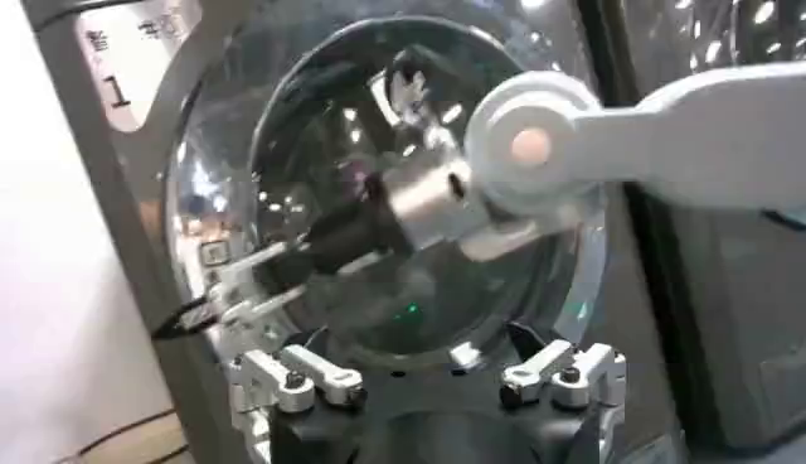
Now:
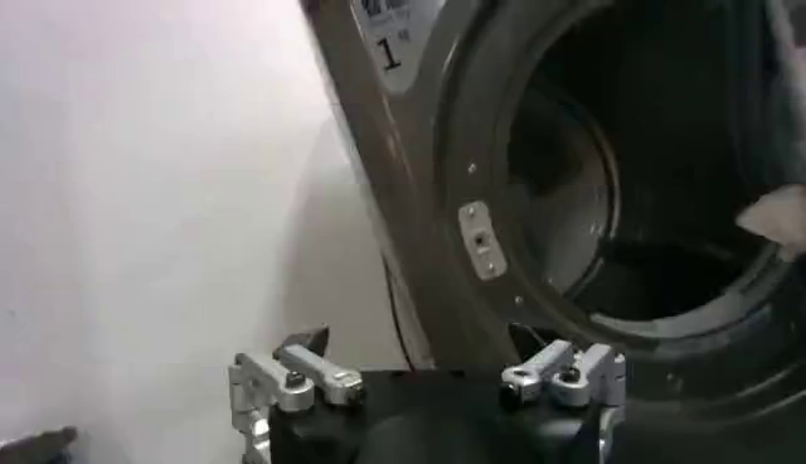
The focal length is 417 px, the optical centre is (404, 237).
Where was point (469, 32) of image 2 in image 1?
[203, 78]
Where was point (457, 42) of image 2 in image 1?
[192, 86]
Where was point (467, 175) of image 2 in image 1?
[204, 213]
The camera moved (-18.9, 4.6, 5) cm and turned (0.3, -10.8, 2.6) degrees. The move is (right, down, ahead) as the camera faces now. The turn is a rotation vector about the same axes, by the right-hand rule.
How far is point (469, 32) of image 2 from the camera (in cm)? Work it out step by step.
Same point in image 1: (203, 78)
Lens distortion: small
With the camera's turn undone = (203, 78) rotated by (-0.3, 10.8, -2.6) degrees = (287, 98)
Disparity in x = 287 − 469 = -182 px
Pixels from centre = 287 − 404 = -117 px
Depth = (focal length × move right − pixels from centre × move ahead) / disparity = (417 × (-18.9) − (-117) × 5) / (-182) = (-7881.3 − (-585)) / (-182) = -7296.3 / (-182) = 40.1 cm
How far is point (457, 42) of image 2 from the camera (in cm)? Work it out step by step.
Same point in image 1: (192, 86)
Lens distortion: small
With the camera's turn undone = (192, 86) rotated by (-0.3, 10.8, -2.6) degrees = (278, 107)
Disparity in x = 278 − 457 = -179 px
Pixels from centre = 278 − 404 = -126 px
Depth = (focal length × move right − pixels from centre × move ahead) / disparity = (417 × (-18.9) − (-126) × 5) / (-179) = (-7881.3 − (-630)) / (-179) = -7251.3 / (-179) = 40.5 cm
